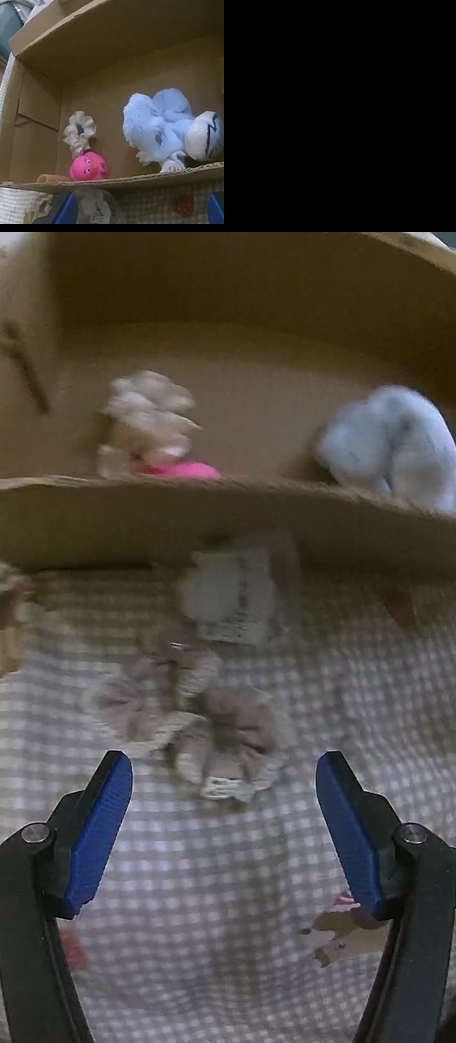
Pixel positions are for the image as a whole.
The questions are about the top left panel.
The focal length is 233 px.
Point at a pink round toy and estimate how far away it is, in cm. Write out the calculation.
Pixel: (89, 168)
Endpoints: (70, 166), (107, 166)
Span in pixels = 107 - 70 = 37 px
Real span ≈ 4.3 cm
Distance = focal length * real span / span in pixels = 233 * 4.3 / 37 = 27.1 cm
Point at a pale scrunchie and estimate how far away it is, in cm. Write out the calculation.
Pixel: (80, 130)
Endpoints: (71, 151), (87, 115)
Span in pixels = sqrt((87 - 71)^2 + (151 - 115)^2) = 39 px
Real span ≈ 5.1 cm
Distance = focal length * real span / span in pixels = 233 * 5.1 / 39 = 30.5 cm
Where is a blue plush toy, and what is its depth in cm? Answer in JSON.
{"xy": [165, 127], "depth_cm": 19.4}
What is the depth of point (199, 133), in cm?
17.2
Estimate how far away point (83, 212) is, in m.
0.253
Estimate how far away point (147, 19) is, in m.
0.239
